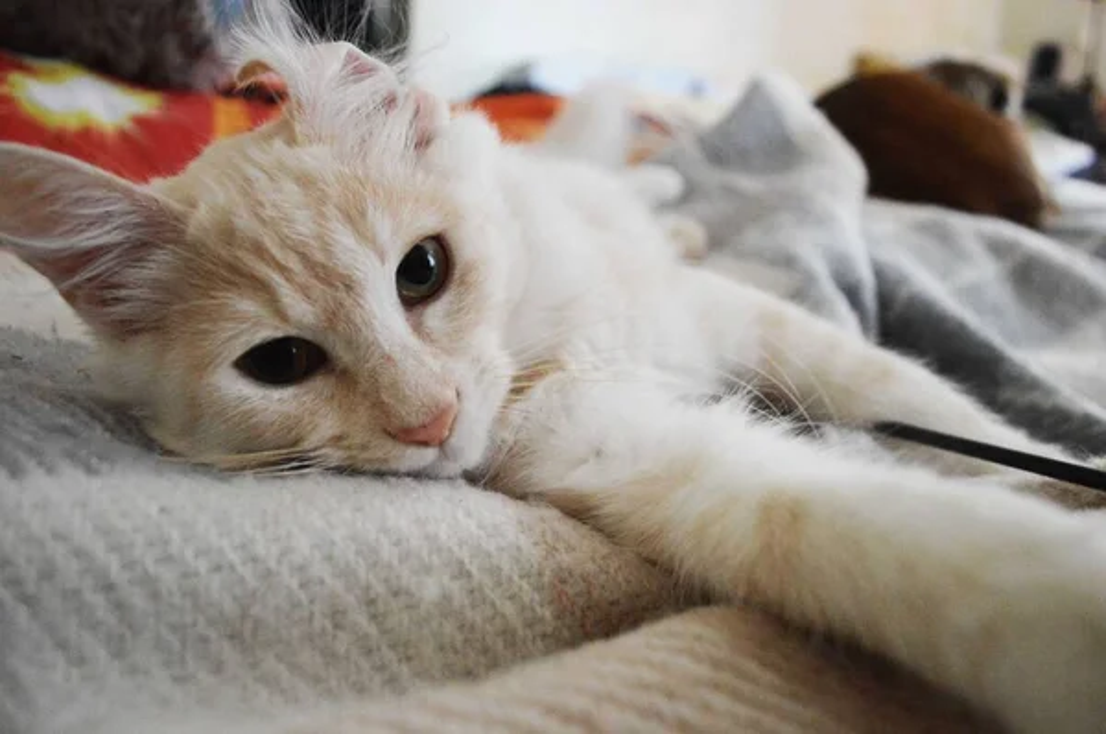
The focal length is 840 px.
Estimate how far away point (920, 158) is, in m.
0.509
